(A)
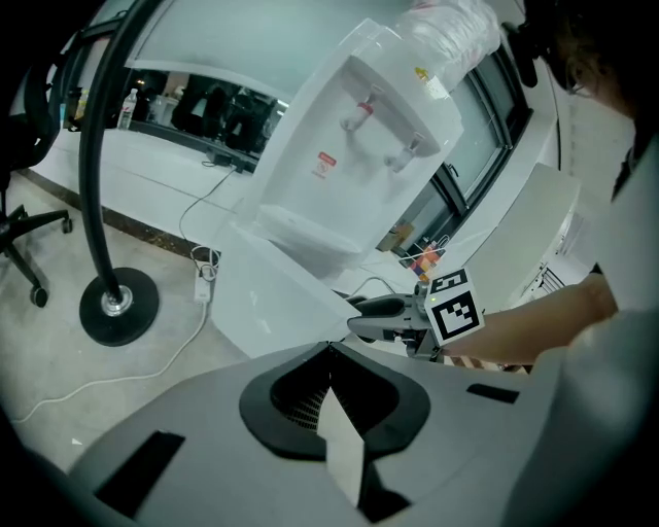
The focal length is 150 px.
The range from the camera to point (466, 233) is 98 centimeters.
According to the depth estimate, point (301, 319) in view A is 27 centimeters from the camera.
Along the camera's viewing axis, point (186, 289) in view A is 46 centimeters out.
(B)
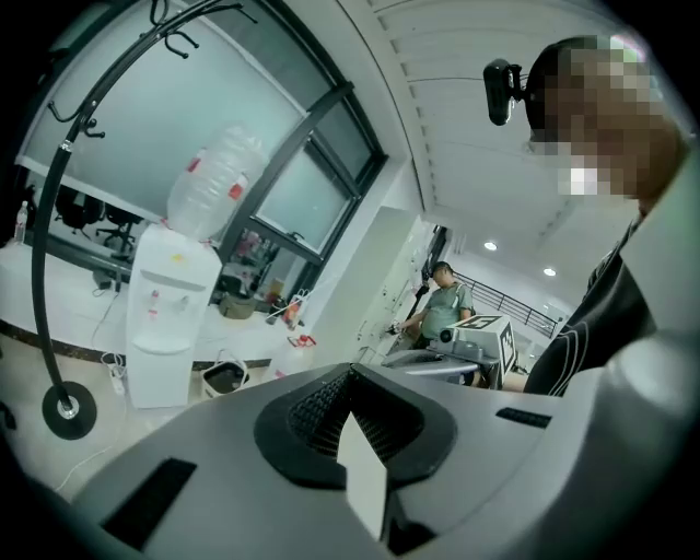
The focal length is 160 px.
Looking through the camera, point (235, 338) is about 96 centimeters away.
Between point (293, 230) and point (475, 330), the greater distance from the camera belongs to point (293, 230).
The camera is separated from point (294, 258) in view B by 166 centimeters.
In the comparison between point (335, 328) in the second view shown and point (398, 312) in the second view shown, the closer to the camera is point (335, 328) in the second view shown.
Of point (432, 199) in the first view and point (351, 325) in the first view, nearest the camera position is point (351, 325) in the first view.
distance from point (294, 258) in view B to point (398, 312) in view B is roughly 132 centimeters
